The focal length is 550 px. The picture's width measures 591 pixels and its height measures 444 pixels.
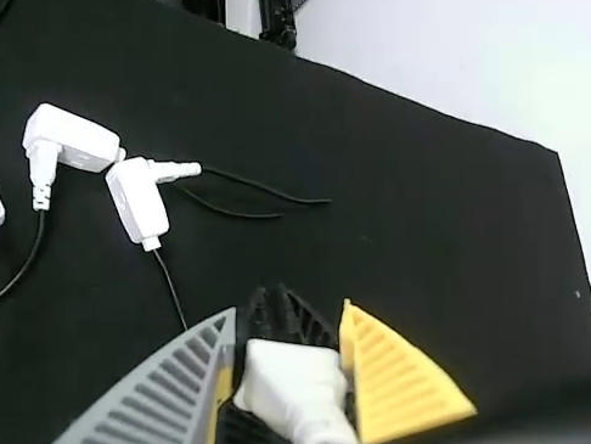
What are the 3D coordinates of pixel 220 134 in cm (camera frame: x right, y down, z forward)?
(-5.8, -6.8, 42.6)

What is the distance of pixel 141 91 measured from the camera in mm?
399

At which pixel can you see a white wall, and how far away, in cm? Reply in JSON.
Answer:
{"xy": [499, 44], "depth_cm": 85.0}

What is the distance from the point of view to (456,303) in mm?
516

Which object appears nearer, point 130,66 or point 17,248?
point 17,248

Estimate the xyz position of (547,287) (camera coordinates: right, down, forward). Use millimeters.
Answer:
(275, 72, 606)

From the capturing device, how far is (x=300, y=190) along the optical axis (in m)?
0.45

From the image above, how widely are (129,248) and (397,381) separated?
0.29 metres

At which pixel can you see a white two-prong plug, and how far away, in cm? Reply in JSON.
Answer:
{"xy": [292, 389], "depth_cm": 10.5}

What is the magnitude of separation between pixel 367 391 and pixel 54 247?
0.28m

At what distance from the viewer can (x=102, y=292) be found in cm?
34.0

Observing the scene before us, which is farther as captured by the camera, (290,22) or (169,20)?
(290,22)

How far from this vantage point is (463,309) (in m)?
0.52

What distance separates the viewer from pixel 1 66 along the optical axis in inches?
13.76

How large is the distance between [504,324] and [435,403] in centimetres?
49.1

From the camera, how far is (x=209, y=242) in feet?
1.28

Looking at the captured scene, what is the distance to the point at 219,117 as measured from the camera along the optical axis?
1.412ft

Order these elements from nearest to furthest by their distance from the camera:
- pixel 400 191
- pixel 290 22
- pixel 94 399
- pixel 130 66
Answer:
pixel 94 399
pixel 130 66
pixel 400 191
pixel 290 22

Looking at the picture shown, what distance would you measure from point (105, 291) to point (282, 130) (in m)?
0.20
